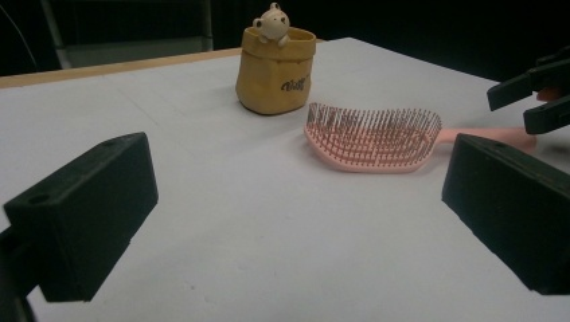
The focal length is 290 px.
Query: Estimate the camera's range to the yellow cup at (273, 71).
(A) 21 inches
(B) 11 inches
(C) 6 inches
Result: B
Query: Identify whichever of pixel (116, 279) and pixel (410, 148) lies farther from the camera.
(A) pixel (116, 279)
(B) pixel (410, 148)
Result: B
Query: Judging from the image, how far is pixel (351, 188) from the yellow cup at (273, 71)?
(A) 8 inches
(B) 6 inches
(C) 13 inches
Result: B
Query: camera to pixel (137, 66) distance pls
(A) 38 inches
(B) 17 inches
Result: B
